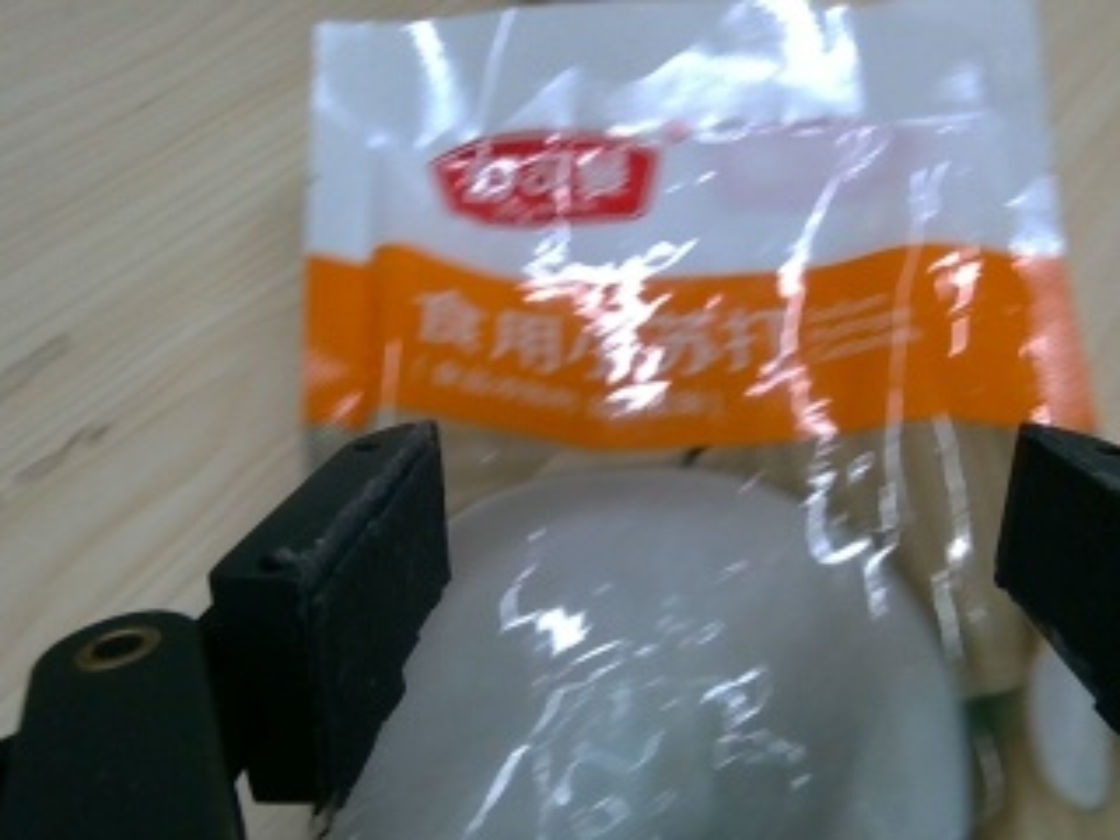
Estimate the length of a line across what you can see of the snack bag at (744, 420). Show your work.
True size ≈ 13.8 cm
Edges: (309, 420), (1090, 420)
Size in the image = 1090 − 309 = 781 px
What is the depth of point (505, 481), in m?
0.128
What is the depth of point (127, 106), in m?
0.207
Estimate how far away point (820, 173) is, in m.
0.159
